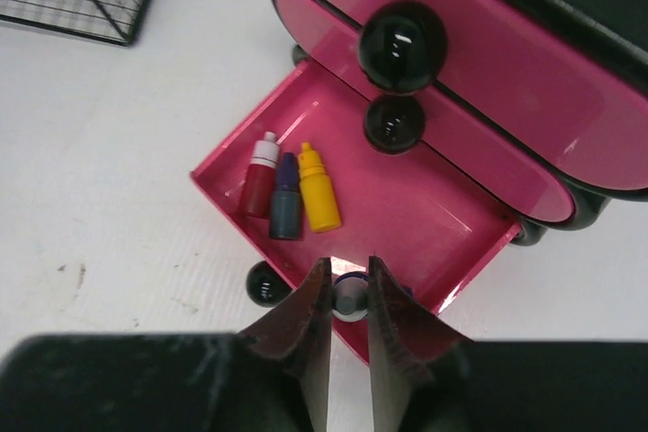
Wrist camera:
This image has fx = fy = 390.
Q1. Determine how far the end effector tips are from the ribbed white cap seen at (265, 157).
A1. approx. 5.5 inches

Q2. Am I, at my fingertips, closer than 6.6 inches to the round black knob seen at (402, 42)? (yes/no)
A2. yes

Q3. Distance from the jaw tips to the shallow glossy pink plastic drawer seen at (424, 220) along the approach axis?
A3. approx. 3.3 inches

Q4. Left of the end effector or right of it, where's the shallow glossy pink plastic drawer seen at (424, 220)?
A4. right

